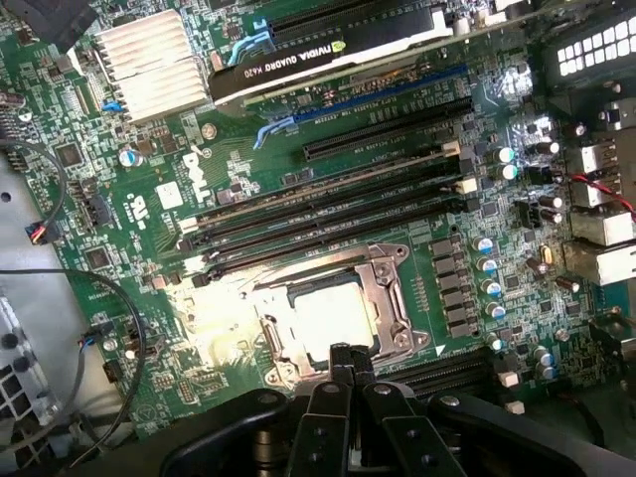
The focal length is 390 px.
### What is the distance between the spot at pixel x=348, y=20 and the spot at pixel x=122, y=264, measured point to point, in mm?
181

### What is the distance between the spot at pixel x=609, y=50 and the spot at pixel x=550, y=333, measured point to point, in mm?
156

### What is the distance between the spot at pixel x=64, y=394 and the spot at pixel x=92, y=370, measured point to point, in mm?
28

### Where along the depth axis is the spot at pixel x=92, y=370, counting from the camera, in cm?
25.6

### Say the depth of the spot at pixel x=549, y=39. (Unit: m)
0.186

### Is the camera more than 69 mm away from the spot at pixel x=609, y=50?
yes

